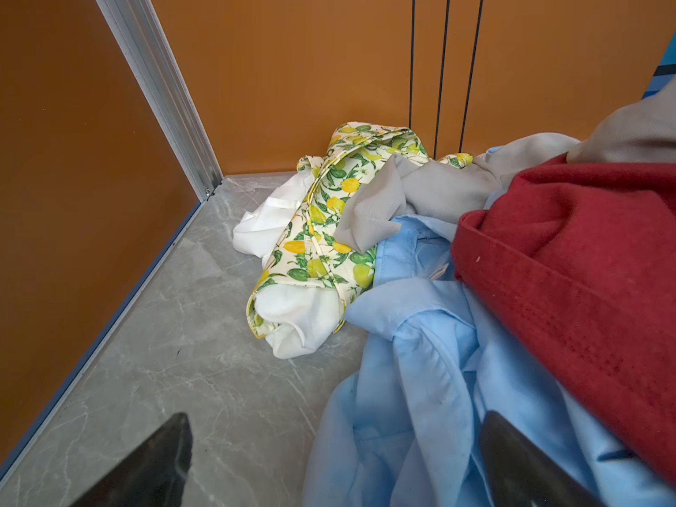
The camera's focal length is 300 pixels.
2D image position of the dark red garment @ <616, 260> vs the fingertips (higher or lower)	higher
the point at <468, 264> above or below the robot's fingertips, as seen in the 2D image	above
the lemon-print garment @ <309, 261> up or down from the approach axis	down
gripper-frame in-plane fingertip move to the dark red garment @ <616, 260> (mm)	right: 124 and up: 29
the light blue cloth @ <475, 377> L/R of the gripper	right
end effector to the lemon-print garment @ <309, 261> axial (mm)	181
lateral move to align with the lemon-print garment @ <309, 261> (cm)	left: 2.2
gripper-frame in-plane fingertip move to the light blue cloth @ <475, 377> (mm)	right: 79 and down: 43
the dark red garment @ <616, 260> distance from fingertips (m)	0.138
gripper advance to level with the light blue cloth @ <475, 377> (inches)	2.3
